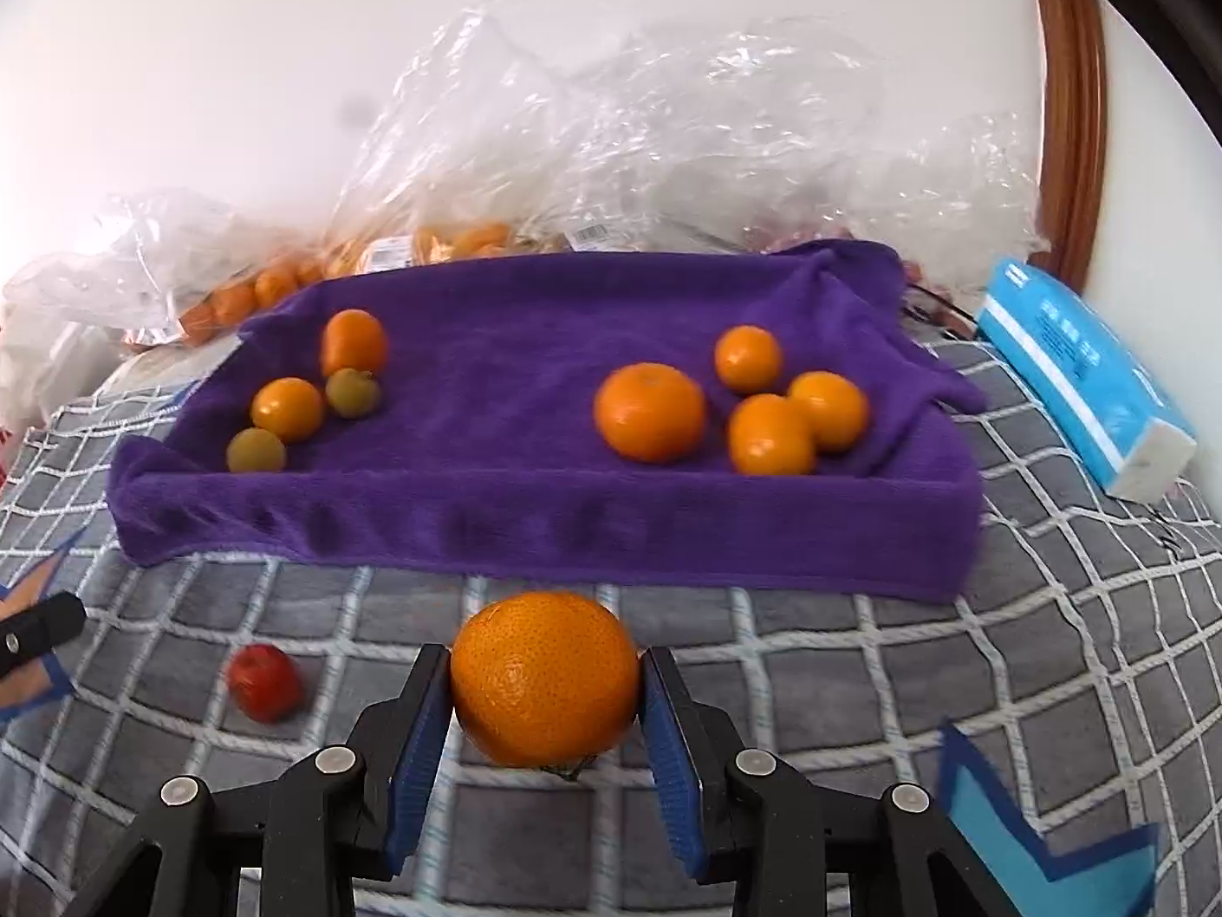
1. Determine the physical width of the round orange seen at (542, 667). Give it in cm.
The round orange seen at (542, 667): about 4 centimetres.
2. Is the purple towel seen at (562, 515) nearer the camera than the round orange seen at (542, 667), or is it the reverse?
Pretty sure it's the round orange.
